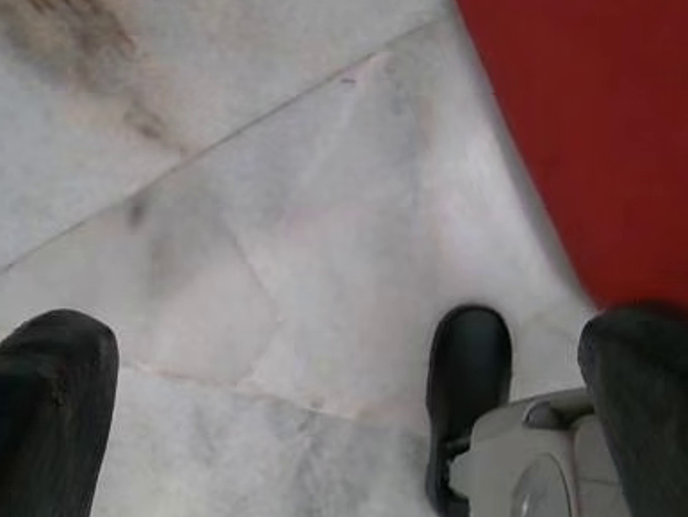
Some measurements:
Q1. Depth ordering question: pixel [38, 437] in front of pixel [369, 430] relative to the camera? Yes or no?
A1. yes

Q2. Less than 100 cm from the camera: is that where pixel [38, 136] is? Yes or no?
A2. yes

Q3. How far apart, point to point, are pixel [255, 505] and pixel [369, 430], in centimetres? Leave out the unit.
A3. 12.7

